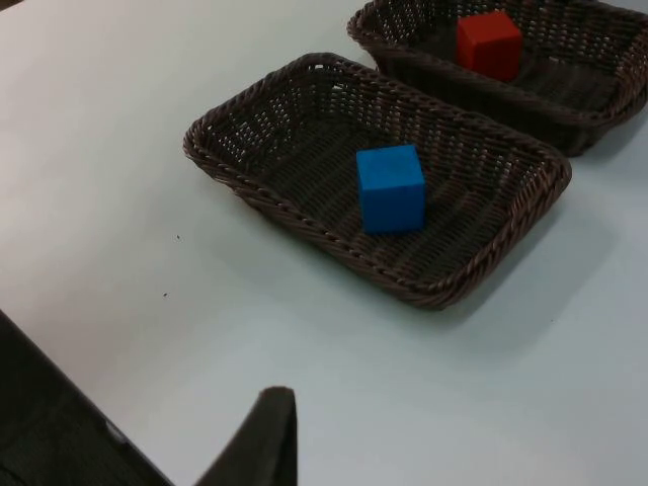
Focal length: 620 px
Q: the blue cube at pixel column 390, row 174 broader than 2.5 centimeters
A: yes
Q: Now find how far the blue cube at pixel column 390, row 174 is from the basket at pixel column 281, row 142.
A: 15.3 centimeters
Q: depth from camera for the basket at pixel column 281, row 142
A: 59.9 centimeters
